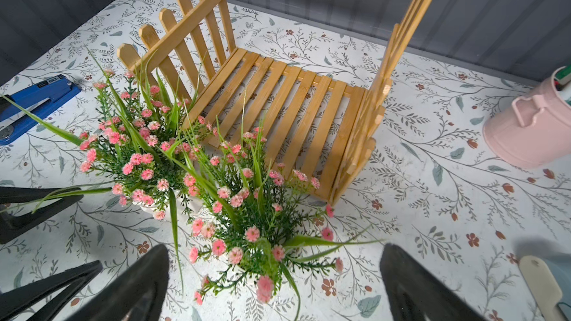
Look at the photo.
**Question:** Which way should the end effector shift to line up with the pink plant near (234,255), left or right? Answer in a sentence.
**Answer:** Relative to the end effector, the pink plant near (234,255) falls on the left.

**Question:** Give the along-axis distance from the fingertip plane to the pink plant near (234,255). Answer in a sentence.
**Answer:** Measured along the approach axis, the fingertips are short of the pink plant near (234,255) by 42 millimeters.

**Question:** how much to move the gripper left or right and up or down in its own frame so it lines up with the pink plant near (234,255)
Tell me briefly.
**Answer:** It's 34 millimeters left and 56 millimeters down.

